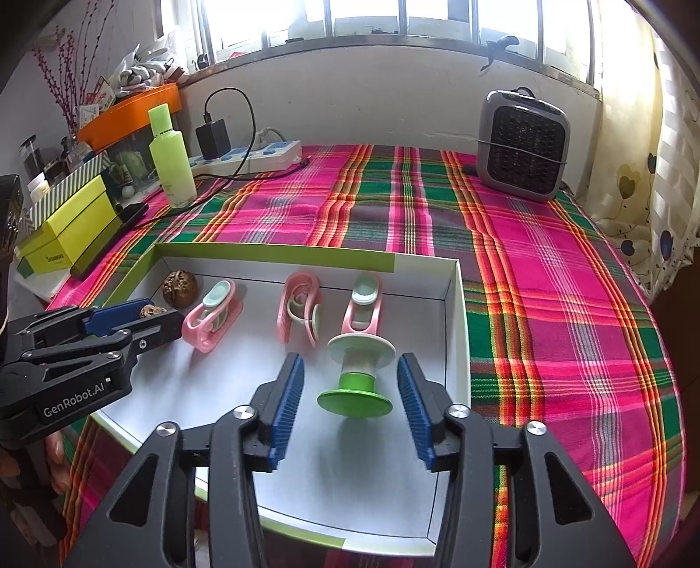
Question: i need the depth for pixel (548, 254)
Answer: 203 mm

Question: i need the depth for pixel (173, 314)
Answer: 140 mm

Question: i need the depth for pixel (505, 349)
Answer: 143 mm

